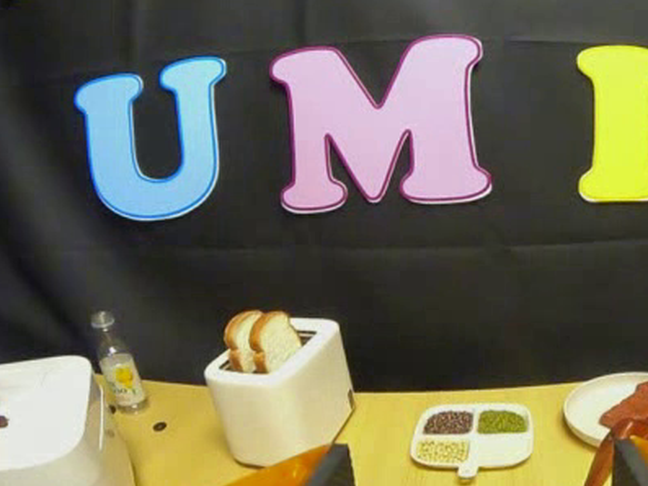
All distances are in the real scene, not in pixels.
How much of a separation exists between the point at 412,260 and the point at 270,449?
1.396 feet

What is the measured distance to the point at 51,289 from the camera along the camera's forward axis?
3.259 feet

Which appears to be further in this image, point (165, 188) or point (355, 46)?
point (165, 188)

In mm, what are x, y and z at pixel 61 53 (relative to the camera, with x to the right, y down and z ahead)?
(-572, -410, 910)

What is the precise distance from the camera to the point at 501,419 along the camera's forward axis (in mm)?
635

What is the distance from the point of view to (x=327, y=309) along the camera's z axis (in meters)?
0.909

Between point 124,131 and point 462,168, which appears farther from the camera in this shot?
point 124,131

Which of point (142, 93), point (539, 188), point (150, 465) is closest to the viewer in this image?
point (150, 465)

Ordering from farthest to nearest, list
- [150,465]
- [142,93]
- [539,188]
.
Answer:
[142,93], [539,188], [150,465]

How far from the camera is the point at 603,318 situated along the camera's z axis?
2.640ft

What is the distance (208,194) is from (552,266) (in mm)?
611

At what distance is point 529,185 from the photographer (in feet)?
2.604

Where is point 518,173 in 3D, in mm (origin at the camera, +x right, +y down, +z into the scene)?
(310, -128, 795)

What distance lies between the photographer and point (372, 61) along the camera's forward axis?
0.810m

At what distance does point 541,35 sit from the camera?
0.742m

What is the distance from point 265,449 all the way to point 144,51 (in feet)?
2.558

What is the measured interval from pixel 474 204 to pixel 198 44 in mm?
586

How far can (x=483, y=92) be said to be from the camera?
78.2cm

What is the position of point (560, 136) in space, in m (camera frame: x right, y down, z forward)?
(0.376, -0.198, 0.767)

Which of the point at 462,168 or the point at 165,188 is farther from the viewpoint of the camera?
the point at 165,188

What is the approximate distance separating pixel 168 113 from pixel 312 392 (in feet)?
1.963

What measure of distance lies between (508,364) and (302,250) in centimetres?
42.3

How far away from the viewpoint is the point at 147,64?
2.921 ft
